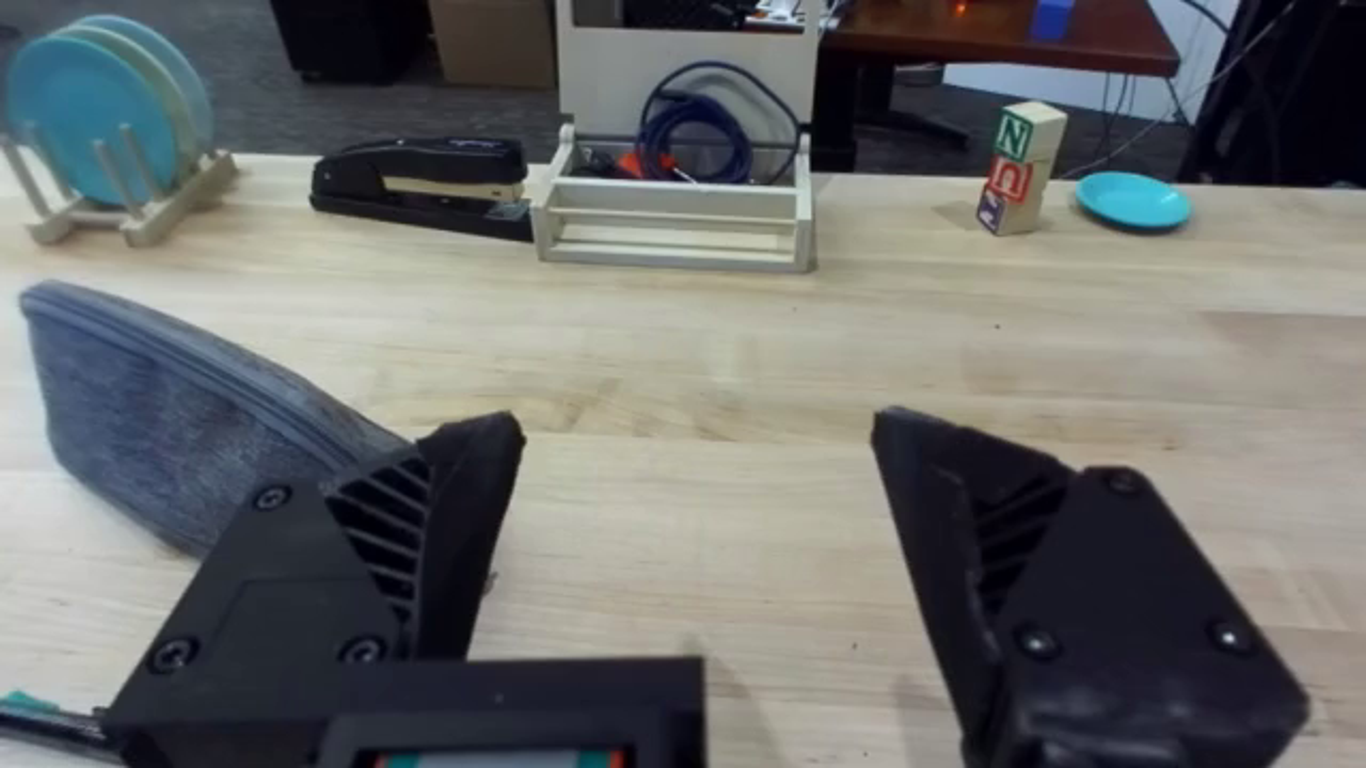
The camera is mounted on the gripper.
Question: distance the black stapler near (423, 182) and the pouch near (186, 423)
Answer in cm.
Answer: 29.3cm

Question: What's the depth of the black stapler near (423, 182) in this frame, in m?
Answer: 0.557m

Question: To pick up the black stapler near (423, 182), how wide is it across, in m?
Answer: 0.062m

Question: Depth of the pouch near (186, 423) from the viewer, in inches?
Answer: 12.2in

